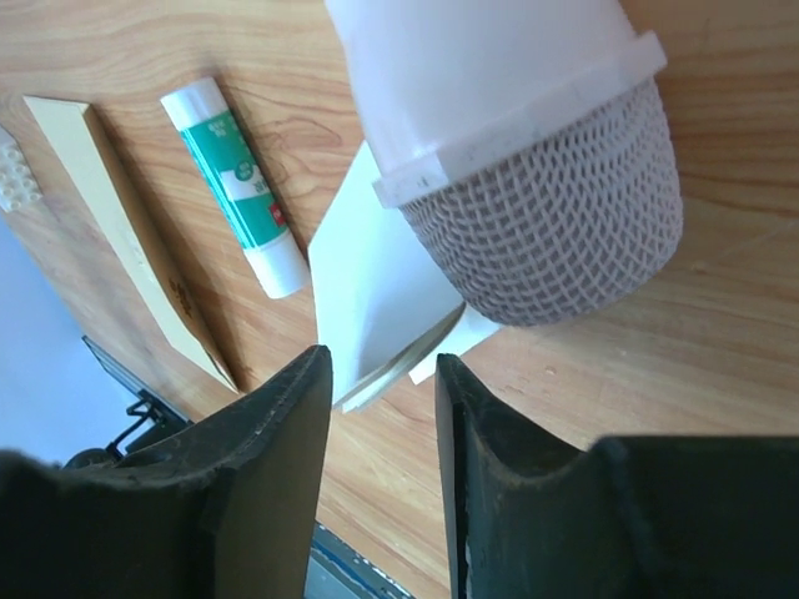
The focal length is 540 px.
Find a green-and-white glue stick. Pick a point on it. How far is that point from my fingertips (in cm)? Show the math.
Where the fingertips would meet: at (381, 361), depth ≈ 14.9 cm
Green-and-white glue stick: at (196, 106), depth ≈ 17.9 cm
Forward = object depth - fingertip depth = 17.9 - 14.9 = 3.0 cm
Right of the fingertips ≈ -6.3 cm
Down from the fingertips ≈ -8.2 cm
Total distance = √(forward² + right² + down²) = √(3.0² + (-6.3)² + (-8.2)²) = 10.8 cm
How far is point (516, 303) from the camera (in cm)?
8.6
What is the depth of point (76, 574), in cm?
4.3
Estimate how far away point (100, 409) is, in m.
0.929
